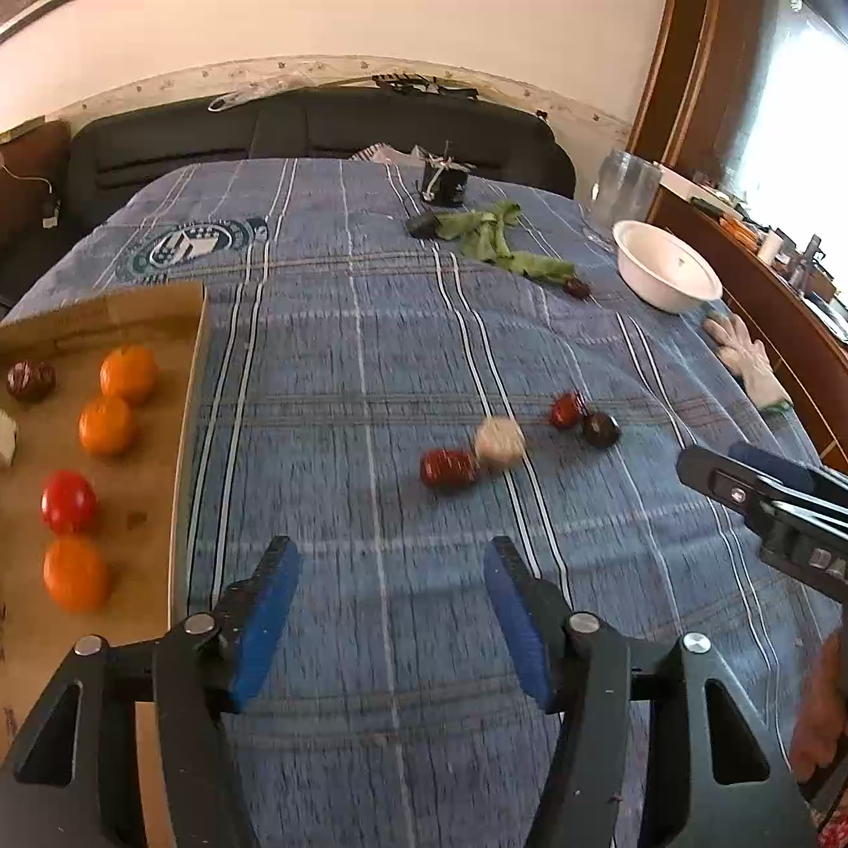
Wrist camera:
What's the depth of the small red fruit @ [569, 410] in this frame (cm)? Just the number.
22.1
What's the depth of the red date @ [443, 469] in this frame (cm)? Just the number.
18.5
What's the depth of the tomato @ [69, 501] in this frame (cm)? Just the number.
13.2
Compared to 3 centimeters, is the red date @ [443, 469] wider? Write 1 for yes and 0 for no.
0
